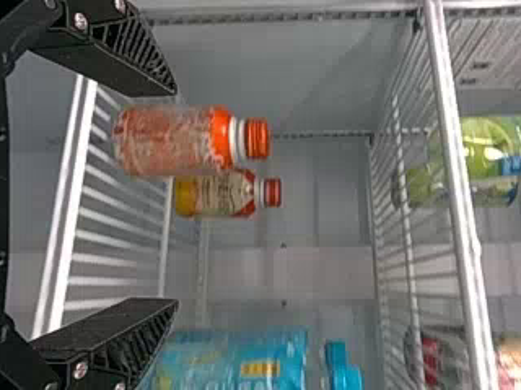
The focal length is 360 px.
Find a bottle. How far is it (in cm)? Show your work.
Position in the image: (176, 142)
Edges: (115, 143), (267, 134)
Span in the image = √((267 - 115)² + (143 - 134)²) = 152 px
Physical span ≈ 13.1 cm
Depth = focal length × physical span / span in the image = 360 × 13.1 / 152 = 31.0 cm
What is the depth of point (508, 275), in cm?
55.3
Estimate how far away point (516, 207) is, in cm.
60.7
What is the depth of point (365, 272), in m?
0.56
